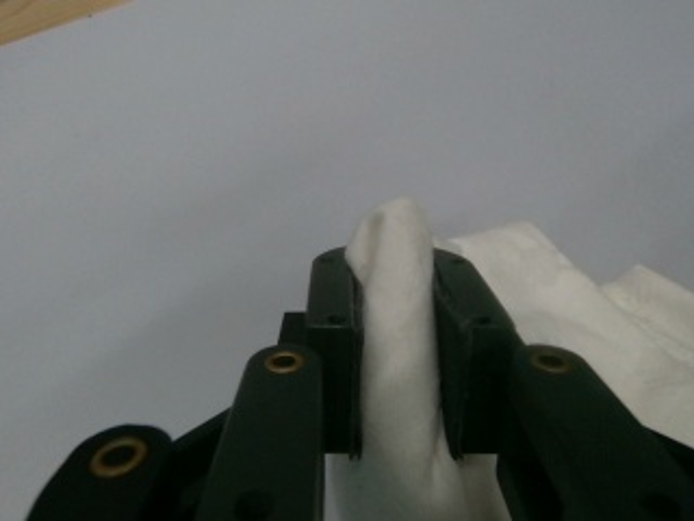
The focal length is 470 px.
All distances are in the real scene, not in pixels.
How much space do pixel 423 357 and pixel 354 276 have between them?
2.6 cm

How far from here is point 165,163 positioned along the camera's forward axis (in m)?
0.232

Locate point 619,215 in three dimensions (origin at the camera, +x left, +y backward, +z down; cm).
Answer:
(-13.0, -22.6, -2.1)

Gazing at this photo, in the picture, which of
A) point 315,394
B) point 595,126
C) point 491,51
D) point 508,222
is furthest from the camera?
point 491,51

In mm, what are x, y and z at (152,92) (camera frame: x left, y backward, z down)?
(109, -260, -94)

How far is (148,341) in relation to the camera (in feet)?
0.597

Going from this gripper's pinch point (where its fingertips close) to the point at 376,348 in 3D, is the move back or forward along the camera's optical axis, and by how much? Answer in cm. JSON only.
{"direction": "back", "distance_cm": 2.1}

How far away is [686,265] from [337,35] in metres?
0.230

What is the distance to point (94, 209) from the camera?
0.215 m

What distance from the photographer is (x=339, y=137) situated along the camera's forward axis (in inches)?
9.72

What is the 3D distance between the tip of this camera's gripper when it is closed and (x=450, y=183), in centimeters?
13.4

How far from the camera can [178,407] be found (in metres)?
0.169

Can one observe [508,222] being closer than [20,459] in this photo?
No

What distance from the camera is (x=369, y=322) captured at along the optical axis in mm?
97

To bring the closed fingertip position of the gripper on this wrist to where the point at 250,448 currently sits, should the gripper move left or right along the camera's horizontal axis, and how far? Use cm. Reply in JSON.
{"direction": "left", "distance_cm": 1.9}

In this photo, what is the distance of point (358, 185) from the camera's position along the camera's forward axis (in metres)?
0.230

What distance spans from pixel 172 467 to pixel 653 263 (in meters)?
0.222

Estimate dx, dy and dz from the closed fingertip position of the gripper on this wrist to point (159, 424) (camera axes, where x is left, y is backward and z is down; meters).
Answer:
(0.074, -0.052, 0.051)

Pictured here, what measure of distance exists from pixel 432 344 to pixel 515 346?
20mm

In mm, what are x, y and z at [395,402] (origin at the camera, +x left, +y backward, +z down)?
(-9, -88, 26)

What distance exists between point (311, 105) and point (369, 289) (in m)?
0.183

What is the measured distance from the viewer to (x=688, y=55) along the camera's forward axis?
11.78 inches

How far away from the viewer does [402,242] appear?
0.374 feet

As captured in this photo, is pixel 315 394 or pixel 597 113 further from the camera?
pixel 597 113

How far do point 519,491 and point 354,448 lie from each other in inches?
1.11

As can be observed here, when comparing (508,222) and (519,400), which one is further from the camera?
(508,222)

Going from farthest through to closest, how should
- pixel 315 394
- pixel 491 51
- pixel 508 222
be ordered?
1. pixel 491 51
2. pixel 508 222
3. pixel 315 394
